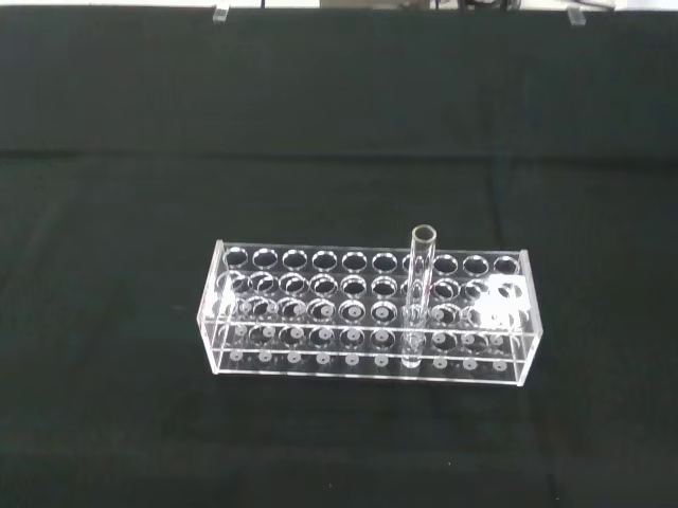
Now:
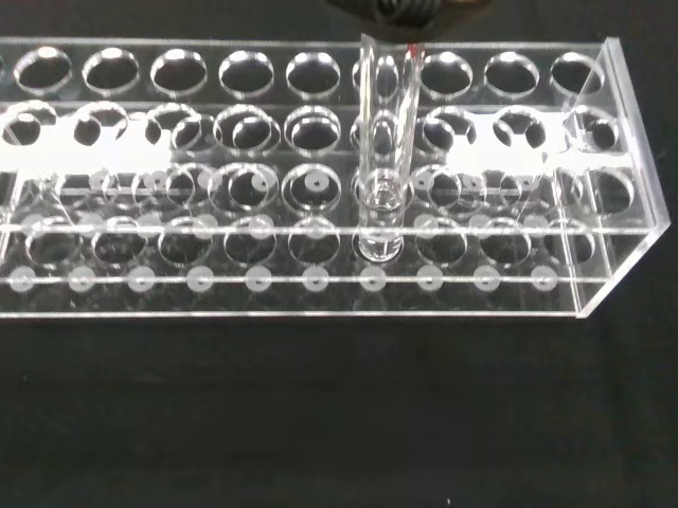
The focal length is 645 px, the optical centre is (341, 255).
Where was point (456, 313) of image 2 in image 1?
[453, 381]
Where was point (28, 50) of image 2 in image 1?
[257, 249]
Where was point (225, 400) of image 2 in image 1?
[336, 417]
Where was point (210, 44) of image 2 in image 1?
[337, 248]
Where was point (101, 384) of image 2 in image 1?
[276, 407]
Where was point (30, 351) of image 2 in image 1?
[241, 391]
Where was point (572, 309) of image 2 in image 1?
[514, 380]
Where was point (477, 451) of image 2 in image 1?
[462, 446]
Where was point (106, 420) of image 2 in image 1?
[279, 424]
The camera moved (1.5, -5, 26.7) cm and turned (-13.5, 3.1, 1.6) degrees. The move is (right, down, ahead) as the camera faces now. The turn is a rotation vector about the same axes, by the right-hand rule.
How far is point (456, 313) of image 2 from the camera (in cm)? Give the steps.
Same point in image 1: (453, 381)
Lens distortion: small
With the camera's turn undone = (453, 381) rotated by (13.5, -3.1, -1.6) degrees = (417, 224)
Shift in y = 224 - 313 = -89 px
Pixels from centre = 224 - 255 = -31 px
Depth = (focal length · move down - pixels from centre · move ahead) / shift = (645 · (-5) - (-31) · 26.7) / (-89) = (-3225 - (-827.7)) / (-89) = -2397.3 / (-89) = 26.9 cm
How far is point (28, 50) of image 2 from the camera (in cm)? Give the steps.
Same point in image 1: (257, 249)
Lens distortion: small
With the camera's turn undone = (257, 249) rotated by (13.5, -3.1, -1.6) degrees = (216, 96)
Shift in x = 216 - 28 = 188 px
Pixels from centre = 216 - 341 = -125 px
Depth = (focal length · move right - pixels from centre · move ahead) / shift = (645 · 1.5 - (-125) · 26.7) / 188 = (967.5 - (-3337.5)) / 188 = 4305 / 188 = 22.9 cm
